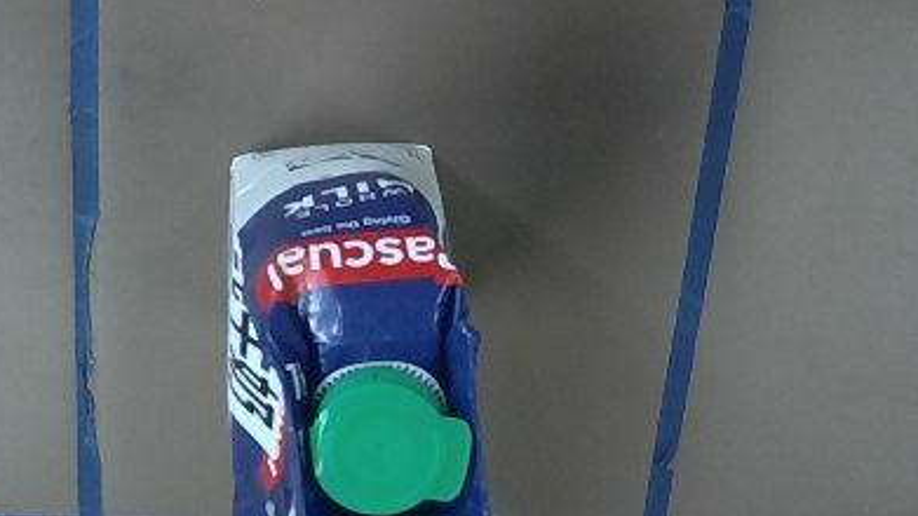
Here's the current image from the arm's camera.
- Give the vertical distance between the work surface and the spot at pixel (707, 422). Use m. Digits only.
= 0.000
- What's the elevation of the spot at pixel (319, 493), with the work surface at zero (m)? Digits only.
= 0.188
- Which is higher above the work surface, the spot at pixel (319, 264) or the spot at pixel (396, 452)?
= spot at pixel (396, 452)
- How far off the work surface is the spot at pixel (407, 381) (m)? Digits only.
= 0.185
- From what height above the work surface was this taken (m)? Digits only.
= 0.402
